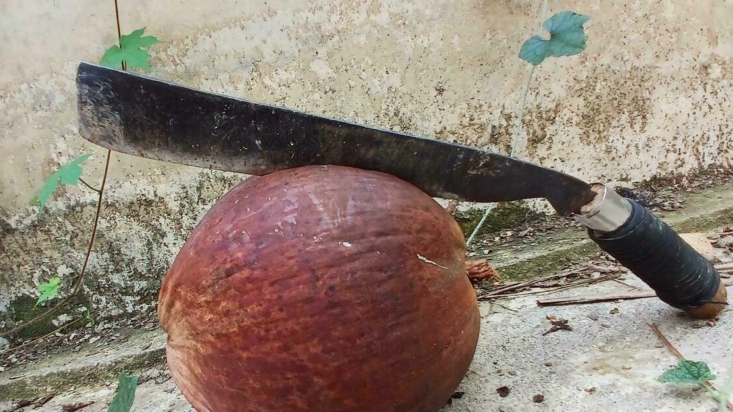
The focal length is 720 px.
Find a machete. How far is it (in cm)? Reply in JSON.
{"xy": [380, 150], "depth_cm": 43.6}
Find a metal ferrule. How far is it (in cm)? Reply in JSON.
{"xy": [605, 210], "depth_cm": 43.8}
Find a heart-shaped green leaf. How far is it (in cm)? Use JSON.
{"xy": [558, 39], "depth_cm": 58.9}
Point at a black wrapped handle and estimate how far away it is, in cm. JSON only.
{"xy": [664, 263], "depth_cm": 44.5}
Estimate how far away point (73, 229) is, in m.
0.634
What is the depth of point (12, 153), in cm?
62.2
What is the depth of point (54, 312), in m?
0.658
